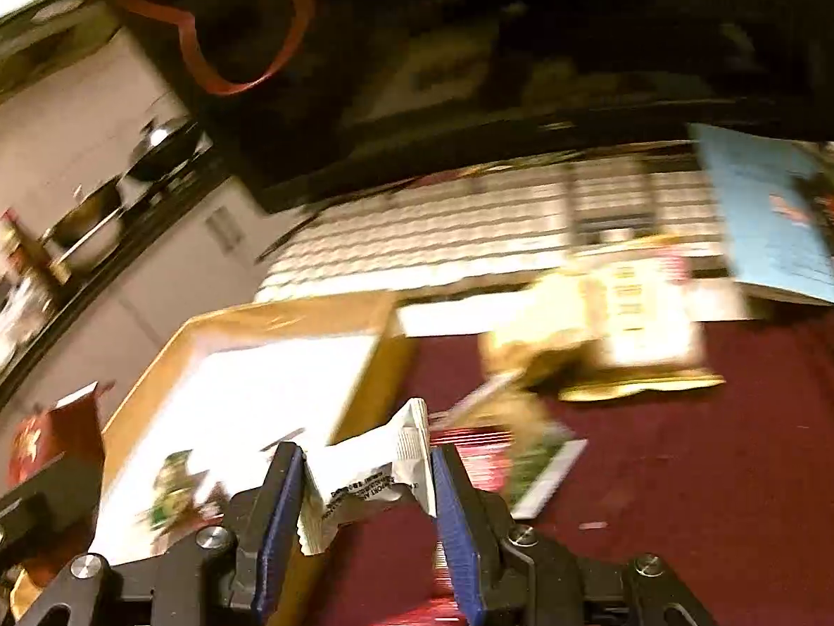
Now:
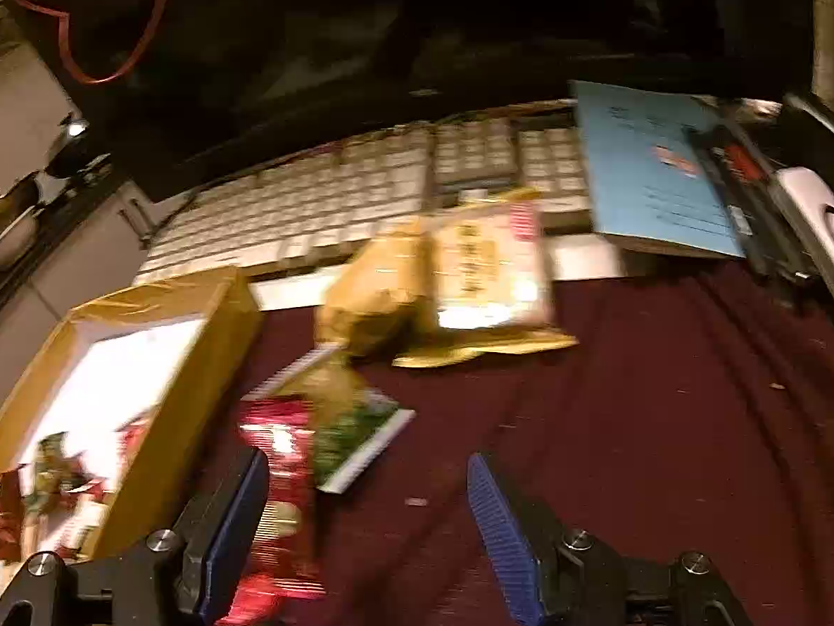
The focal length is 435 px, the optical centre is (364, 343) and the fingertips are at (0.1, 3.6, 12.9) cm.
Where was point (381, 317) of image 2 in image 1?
[557, 353]
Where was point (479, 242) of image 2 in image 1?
[635, 284]
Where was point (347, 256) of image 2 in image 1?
[496, 287]
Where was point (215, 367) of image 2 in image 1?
[378, 391]
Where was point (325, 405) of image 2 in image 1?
[516, 435]
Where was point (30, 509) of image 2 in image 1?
[153, 527]
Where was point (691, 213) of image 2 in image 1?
[805, 263]
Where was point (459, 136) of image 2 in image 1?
[595, 172]
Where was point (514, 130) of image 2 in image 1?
[646, 171]
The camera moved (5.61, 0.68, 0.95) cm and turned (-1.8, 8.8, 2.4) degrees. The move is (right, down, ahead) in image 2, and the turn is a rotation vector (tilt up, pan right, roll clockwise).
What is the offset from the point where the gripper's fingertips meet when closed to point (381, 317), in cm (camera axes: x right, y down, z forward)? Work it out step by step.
Match in image 1: (557, 353)
Lens distortion: too large to triangulate
Depth: about 20.0 cm
Right of the camera = (x - centre x) * depth / focal length = (381 - 364) * 20.0 / 435 = 0.8 cm
Down from the camera = (y - centre y) * depth / focal length = (317 - 343) * 20.0 / 435 = -1.2 cm
Offset = (right, down, depth) - fingertips = (0.8, -1.2, 20.0) - (0.1, 3.6, 12.9) = (0.7, -4.8, 7.1) cm
Between the fingers? no
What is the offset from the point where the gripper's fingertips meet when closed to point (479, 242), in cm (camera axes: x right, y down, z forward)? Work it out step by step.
Match in image 1: (635, 284)
Lens distortion: too large to triangulate
Depth: about 21.3 cm
Right of the camera: about 5.9 cm
Down from the camera: about -5.2 cm
Offset = (right, down, depth) - fingertips = (5.9, -5.2, 21.3) - (0.1, 3.6, 12.9) = (5.8, -8.8, 8.4) cm
Between the fingers? no
